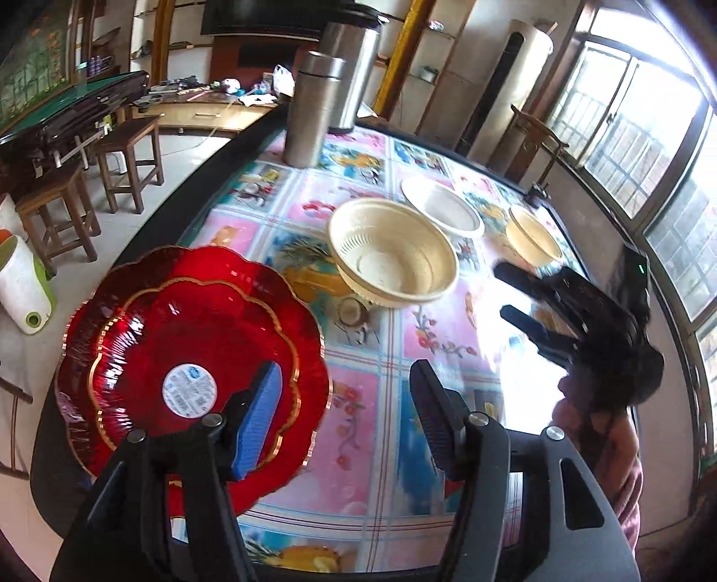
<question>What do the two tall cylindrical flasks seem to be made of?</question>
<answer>They seem to be made mostly of metal.</answer>
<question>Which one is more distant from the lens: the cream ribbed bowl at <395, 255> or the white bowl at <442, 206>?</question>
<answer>the white bowl</answer>
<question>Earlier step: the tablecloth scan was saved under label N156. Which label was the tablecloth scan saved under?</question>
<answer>N156</answer>
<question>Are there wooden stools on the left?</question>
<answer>Yes, there are.</answer>
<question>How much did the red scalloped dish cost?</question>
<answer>I can't tell its price from the photo.</answer>
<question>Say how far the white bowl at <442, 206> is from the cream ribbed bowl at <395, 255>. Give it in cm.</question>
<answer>14.3 cm</answer>
